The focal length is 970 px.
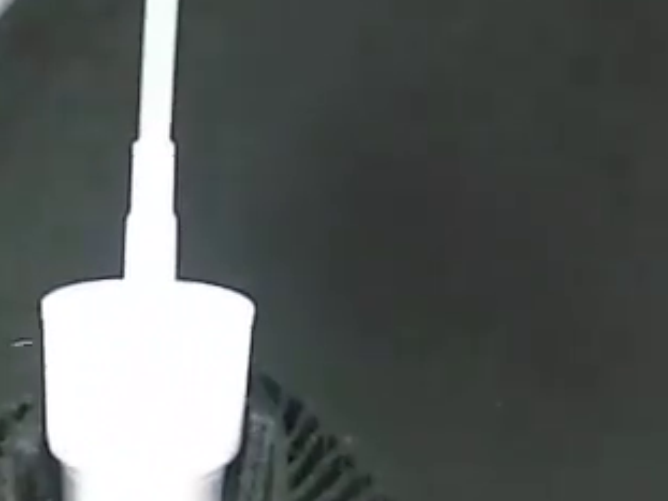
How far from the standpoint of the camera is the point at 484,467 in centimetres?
22.5

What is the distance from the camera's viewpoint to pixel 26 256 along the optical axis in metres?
0.19

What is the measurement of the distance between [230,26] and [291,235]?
4.5cm

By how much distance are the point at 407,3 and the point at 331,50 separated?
0.062 ft

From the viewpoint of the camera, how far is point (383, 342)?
21.5 centimetres

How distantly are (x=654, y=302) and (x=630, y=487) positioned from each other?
0.143 feet

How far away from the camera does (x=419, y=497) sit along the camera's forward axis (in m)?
0.22

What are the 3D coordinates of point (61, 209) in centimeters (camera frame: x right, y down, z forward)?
(-5.5, -0.8, 19.3)

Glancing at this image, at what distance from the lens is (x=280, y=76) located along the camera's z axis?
20.5cm

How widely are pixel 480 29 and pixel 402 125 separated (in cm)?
2.6

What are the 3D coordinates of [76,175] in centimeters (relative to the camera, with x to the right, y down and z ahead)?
(-5.2, -1.5, 19.3)

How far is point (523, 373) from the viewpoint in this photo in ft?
0.74

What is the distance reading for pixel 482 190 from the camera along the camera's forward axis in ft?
0.72

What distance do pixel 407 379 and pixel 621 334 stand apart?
2.05 inches

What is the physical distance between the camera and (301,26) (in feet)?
0.67

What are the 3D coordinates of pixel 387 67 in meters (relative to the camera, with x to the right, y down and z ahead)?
(0.011, -0.039, 0.211)

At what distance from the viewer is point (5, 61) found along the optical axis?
7.34 inches
